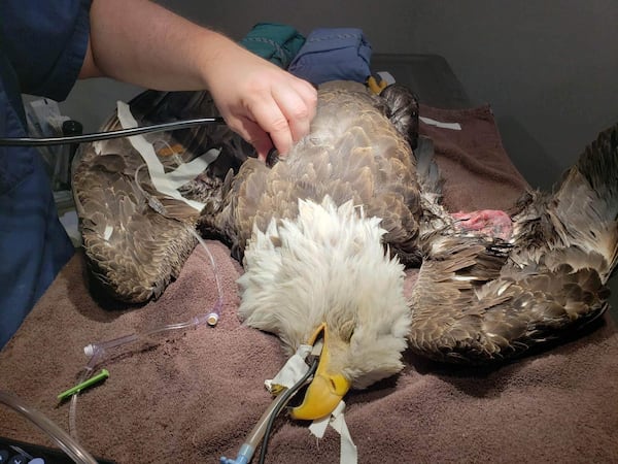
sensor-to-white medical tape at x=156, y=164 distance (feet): 4.0
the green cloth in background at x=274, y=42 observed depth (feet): 4.7
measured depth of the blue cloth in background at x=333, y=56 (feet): 4.6
